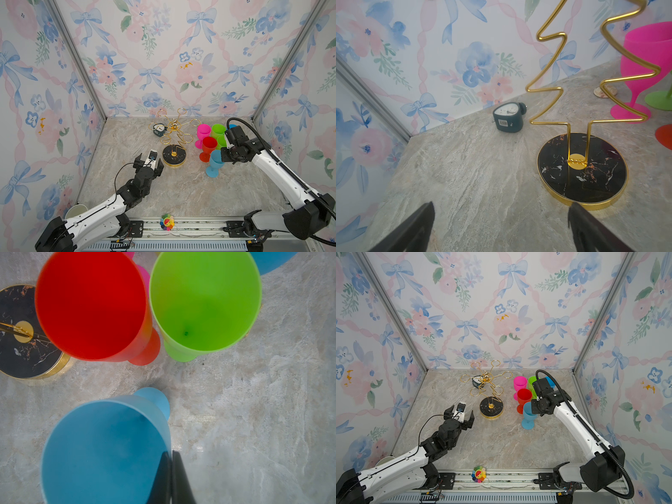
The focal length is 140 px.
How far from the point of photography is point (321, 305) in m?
0.263

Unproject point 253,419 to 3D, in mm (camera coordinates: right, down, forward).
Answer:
(164, 75, 272)

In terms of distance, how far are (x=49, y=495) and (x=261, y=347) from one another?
0.327 meters

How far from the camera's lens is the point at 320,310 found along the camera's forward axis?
0.864 ft

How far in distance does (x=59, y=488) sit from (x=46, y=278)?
13.9 cm

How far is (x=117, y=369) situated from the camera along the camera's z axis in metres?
0.275

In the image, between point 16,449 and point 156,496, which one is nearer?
point 156,496

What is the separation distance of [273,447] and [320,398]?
12.4 cm

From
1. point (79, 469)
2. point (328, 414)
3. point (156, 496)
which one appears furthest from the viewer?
point (328, 414)

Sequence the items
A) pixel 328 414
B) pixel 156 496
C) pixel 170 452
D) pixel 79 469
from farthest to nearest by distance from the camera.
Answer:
pixel 328 414, pixel 79 469, pixel 170 452, pixel 156 496

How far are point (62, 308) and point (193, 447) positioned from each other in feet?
0.901

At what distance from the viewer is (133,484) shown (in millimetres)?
123

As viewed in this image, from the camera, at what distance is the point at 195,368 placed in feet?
0.892

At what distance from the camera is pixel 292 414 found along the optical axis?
10.64 inches

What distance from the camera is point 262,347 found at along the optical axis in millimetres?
268

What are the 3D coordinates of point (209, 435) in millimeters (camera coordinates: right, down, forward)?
(80, 104, 275)

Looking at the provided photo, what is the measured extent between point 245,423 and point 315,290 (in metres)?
0.266

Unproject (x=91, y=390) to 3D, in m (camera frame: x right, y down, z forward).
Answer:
(-0.146, 0.021, 0.277)

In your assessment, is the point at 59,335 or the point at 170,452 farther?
the point at 59,335

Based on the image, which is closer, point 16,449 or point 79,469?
point 79,469

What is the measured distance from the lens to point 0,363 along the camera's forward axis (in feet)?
0.849

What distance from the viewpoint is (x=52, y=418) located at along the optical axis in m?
0.280

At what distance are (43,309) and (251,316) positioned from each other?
158 mm
